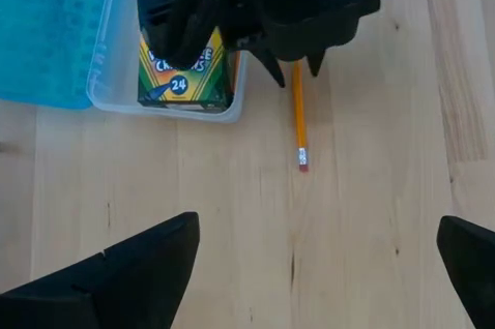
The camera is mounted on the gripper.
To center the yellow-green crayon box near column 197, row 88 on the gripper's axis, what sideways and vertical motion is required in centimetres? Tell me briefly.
The offset is 8.4 cm to the left and 2.9 cm up.
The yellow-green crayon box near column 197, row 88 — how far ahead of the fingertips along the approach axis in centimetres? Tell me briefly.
18.1 cm from the fingertips.
